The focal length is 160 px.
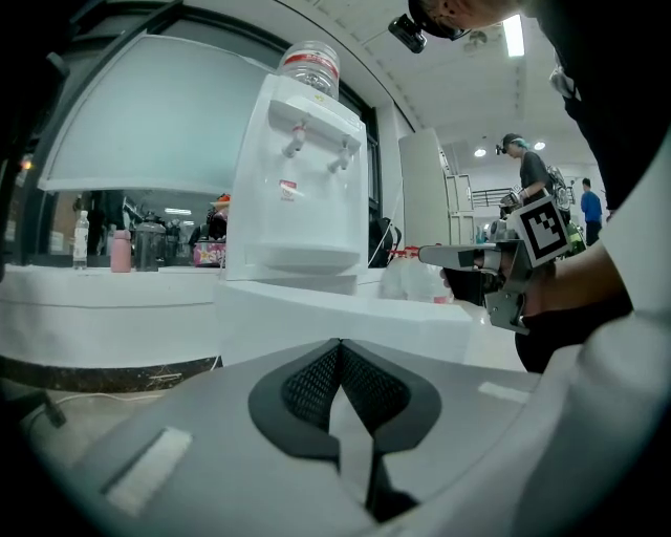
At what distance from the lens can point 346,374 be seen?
0.095 meters

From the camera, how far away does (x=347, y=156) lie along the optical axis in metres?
0.306

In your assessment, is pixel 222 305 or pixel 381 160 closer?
pixel 222 305

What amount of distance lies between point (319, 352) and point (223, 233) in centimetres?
69.7

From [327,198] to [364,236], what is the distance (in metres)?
0.122

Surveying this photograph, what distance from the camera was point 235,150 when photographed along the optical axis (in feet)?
2.309

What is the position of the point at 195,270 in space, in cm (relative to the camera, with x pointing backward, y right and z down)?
(-40.3, -44.6, 1.5)

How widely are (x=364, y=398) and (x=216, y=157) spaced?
1100 mm

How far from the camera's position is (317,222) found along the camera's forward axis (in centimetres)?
32.2

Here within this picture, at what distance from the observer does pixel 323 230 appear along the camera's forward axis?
332 millimetres

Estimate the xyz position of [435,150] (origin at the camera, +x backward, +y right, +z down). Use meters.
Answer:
(-1.174, 0.938, -1.098)

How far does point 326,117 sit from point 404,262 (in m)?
0.898

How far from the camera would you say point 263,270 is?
234mm

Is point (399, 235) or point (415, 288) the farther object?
point (399, 235)

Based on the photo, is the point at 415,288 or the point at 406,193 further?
the point at 406,193

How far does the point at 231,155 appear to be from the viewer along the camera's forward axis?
0.693 m

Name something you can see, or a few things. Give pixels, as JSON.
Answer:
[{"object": "door", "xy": [347, 314]}]

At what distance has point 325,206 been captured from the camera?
0.335m
